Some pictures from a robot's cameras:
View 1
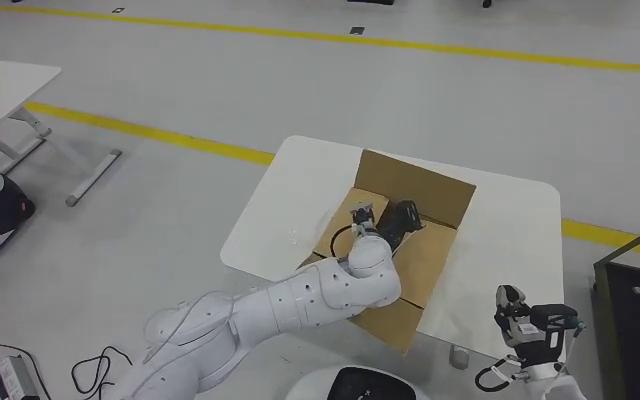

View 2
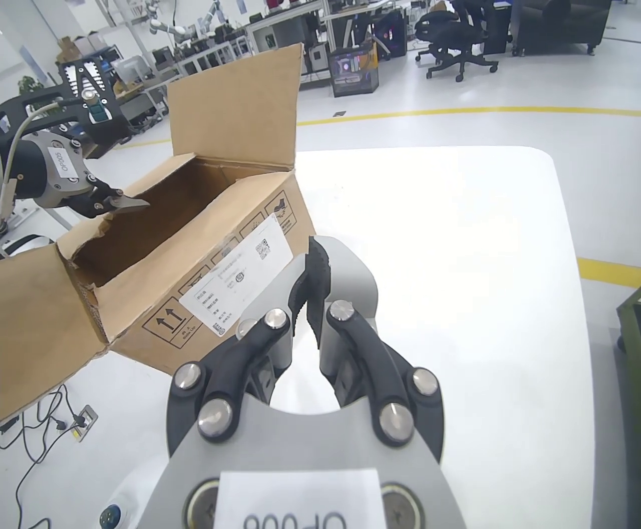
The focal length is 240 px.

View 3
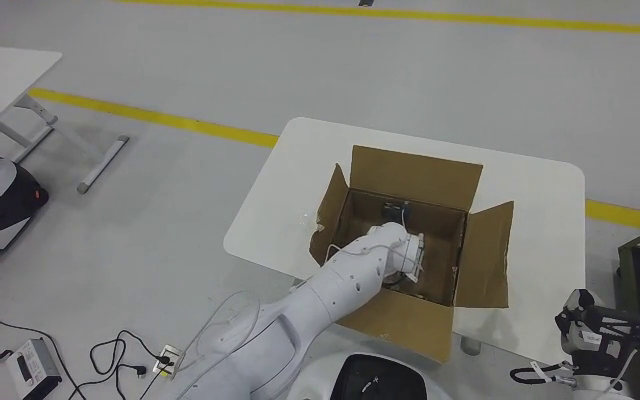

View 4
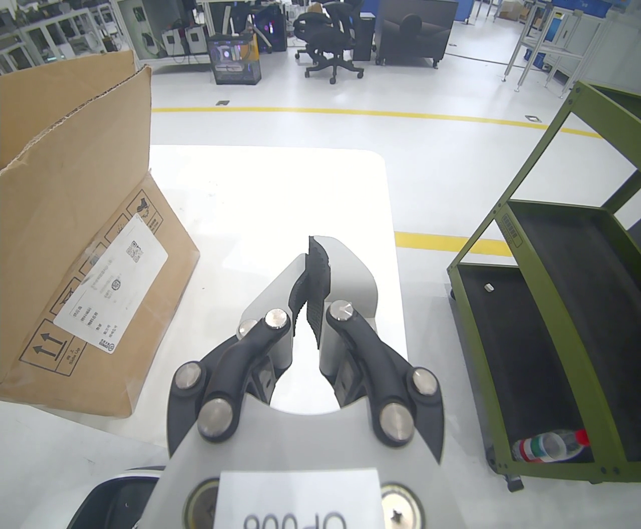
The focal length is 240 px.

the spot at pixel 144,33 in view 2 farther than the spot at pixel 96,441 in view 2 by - 343.7 cm
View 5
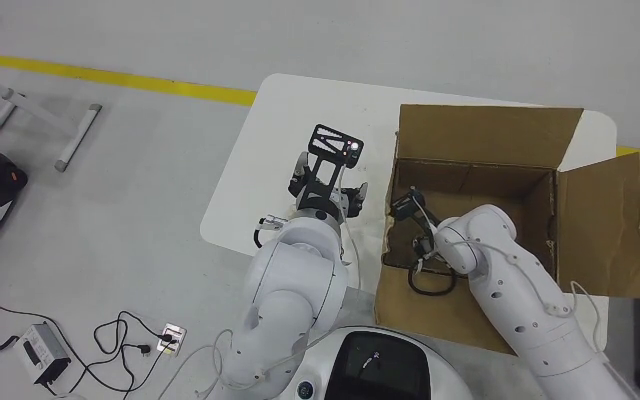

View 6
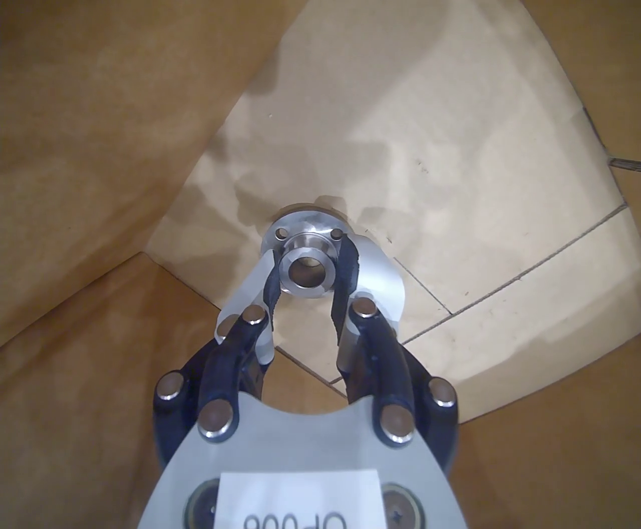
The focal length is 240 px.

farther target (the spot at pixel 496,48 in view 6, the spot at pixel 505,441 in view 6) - the spot at pixel 505,441 in view 6
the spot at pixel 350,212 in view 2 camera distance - 44.1 cm
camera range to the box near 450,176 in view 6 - 11.3 cm
